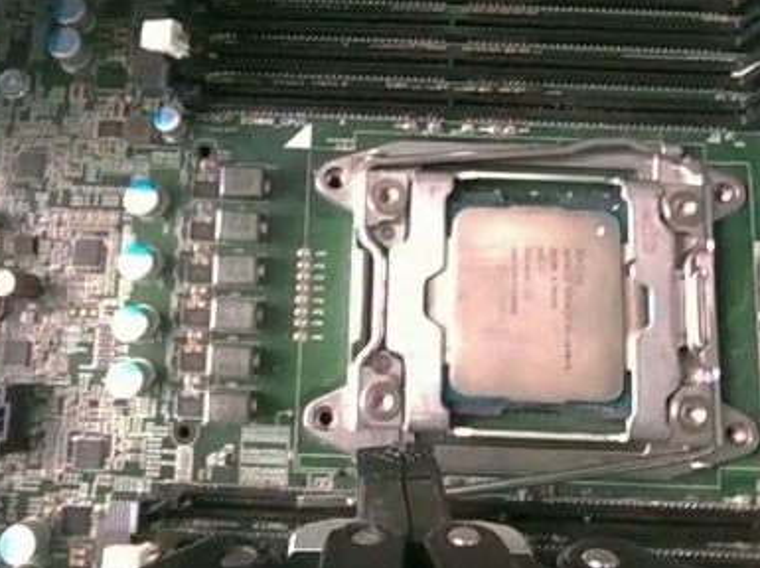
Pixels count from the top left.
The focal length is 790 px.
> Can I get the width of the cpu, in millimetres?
About 44 millimetres
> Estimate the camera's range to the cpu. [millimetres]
About 176 millimetres
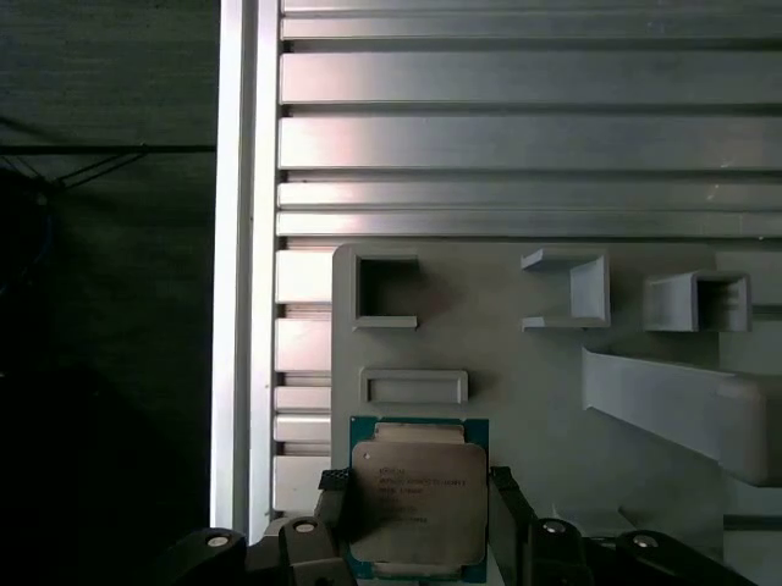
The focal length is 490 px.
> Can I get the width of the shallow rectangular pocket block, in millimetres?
About 19 millimetres
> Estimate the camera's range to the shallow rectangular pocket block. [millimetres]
About 264 millimetres
